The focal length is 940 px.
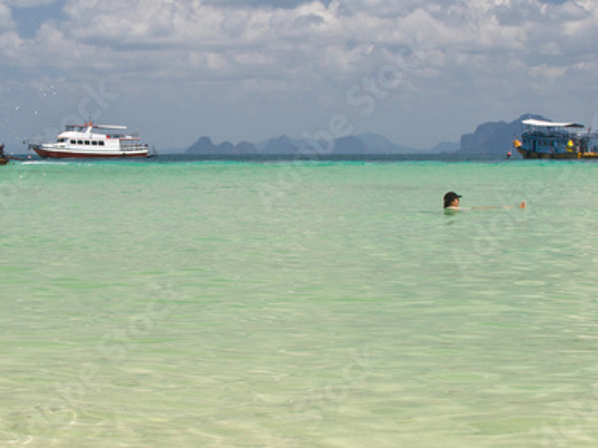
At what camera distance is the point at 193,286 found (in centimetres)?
1265

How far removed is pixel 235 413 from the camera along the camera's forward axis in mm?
6451

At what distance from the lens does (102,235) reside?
66.5 feet

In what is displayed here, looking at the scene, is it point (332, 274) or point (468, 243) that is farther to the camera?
point (468, 243)

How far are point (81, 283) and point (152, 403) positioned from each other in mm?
6485

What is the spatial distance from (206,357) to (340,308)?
3.10 metres

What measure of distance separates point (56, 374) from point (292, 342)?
96.6 inches

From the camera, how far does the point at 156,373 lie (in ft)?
24.9

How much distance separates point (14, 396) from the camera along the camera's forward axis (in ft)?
21.9

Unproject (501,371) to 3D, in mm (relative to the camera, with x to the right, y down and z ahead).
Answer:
(1592, 1178, 7965)

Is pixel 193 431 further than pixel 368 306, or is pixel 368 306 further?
pixel 368 306

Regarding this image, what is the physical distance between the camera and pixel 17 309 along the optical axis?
10.5 meters

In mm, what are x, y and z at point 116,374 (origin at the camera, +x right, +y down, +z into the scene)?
(-1465, 1208, 7490)

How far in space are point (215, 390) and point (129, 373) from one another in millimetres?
880

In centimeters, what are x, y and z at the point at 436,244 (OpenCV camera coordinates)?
(261, 39, 1897)

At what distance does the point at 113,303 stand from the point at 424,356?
13.7 feet

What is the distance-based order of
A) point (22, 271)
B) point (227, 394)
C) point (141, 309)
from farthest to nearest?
point (22, 271) → point (141, 309) → point (227, 394)

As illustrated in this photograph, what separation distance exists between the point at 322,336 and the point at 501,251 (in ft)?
30.3

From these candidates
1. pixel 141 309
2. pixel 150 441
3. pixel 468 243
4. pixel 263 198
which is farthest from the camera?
pixel 263 198

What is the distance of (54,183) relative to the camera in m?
57.8

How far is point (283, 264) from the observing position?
50.0 feet

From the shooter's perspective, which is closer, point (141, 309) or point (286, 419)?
point (286, 419)

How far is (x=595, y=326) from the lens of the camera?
10227 mm
